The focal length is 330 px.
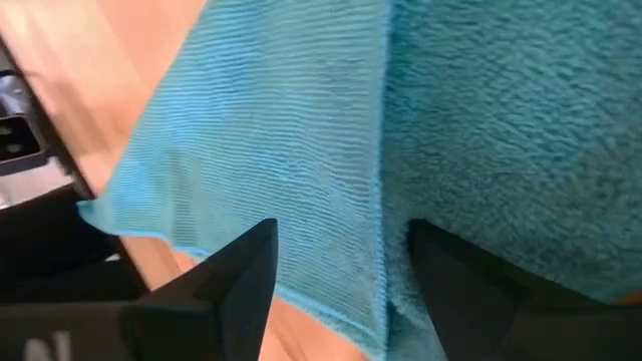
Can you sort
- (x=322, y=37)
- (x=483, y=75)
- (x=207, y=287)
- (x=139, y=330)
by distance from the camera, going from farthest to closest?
(x=322, y=37) → (x=483, y=75) → (x=207, y=287) → (x=139, y=330)

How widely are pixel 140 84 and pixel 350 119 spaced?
14.7 cm

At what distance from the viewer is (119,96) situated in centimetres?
21.1

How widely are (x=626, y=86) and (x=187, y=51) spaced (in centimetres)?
14.7

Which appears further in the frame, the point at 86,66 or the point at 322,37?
the point at 86,66

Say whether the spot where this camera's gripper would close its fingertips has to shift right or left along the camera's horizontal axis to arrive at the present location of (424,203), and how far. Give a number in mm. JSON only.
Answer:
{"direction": "right", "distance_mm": 22}

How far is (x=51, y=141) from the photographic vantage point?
31.4cm

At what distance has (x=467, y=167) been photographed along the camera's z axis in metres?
0.09

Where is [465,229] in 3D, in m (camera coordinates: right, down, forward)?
(0.043, 0.014, 0.095)

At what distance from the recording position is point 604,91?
0.07 m

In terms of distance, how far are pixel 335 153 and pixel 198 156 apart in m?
0.08

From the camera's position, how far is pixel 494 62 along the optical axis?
0.260 ft

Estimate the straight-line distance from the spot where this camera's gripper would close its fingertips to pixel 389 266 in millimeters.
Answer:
17

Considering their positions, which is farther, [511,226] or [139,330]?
[511,226]

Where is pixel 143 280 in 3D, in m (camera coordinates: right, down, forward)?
(-0.173, 0.098, 0.317)

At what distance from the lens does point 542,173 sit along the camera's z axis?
0.08 meters

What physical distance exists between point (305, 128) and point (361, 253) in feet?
0.16

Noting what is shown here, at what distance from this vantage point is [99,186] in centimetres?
30.0

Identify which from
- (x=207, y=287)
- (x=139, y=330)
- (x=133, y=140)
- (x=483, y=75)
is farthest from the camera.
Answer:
(x=133, y=140)

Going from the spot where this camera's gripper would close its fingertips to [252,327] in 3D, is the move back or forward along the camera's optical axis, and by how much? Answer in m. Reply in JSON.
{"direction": "back", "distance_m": 0.035}

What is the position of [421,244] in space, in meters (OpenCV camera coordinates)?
(0.030, 0.019, 0.095)

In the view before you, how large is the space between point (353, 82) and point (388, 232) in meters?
0.05

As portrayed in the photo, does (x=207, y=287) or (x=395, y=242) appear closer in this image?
(x=207, y=287)

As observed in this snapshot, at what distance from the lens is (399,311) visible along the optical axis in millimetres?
113

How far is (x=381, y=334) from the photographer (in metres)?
0.12

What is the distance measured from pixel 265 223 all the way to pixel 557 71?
0.08 m

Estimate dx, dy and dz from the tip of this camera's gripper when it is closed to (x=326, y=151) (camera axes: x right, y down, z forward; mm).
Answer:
(-8, -29, 4)
